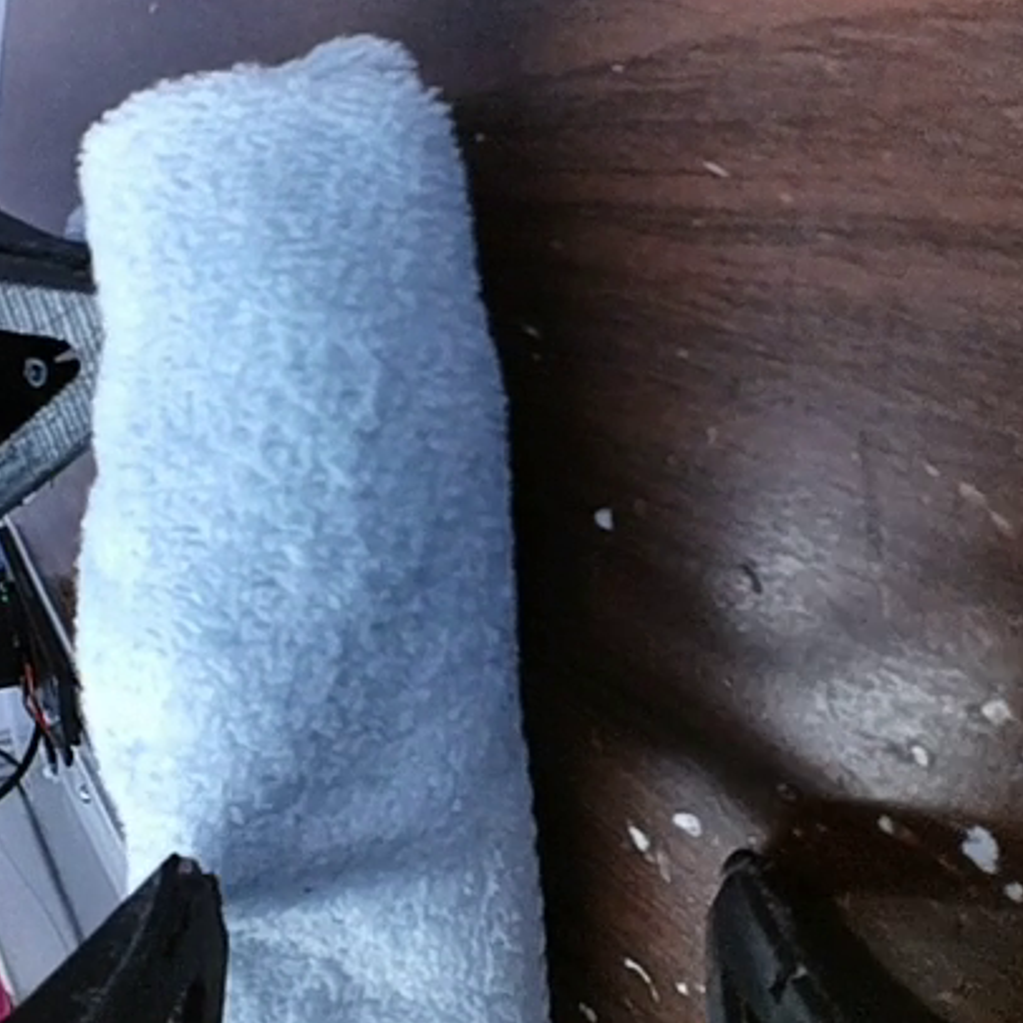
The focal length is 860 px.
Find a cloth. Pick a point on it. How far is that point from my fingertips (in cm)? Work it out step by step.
Where the fingertips would meet: pixel (460, 903), depth ≈ 9.2 cm
Cloth: pixel (301, 608), depth ≈ 9.5 cm
Forward = object depth − fingertip depth = 9.5 − 9.2 = 0.3 cm
Right of the fingertips ≈ -1.8 cm
Down from the fingertips ≈ -3.6 cm
Distance = √(forward² + right² + down²) = √(0.3² + (-1.8)² + (-3.6)²) = 4.0 cm
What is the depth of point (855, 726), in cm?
8.1
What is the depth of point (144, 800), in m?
0.10
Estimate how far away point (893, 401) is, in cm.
7.5
